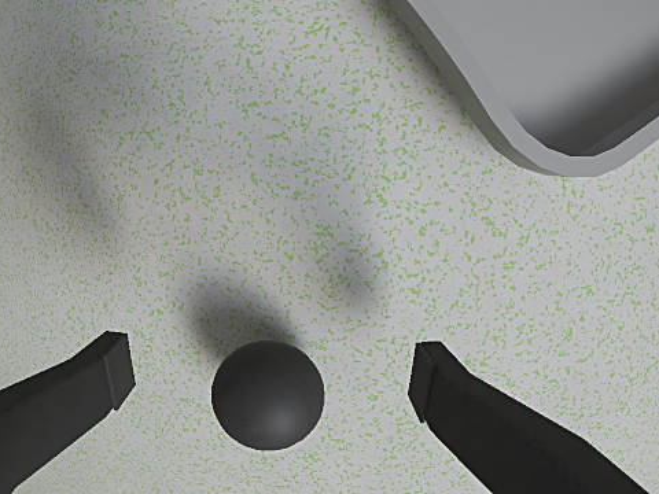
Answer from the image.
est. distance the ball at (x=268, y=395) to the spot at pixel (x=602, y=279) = 6.2 inches
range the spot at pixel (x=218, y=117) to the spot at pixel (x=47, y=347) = 8.5 inches
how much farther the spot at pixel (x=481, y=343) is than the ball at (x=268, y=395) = 1.1 inches
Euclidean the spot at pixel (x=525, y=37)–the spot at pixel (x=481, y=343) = 5.4 inches
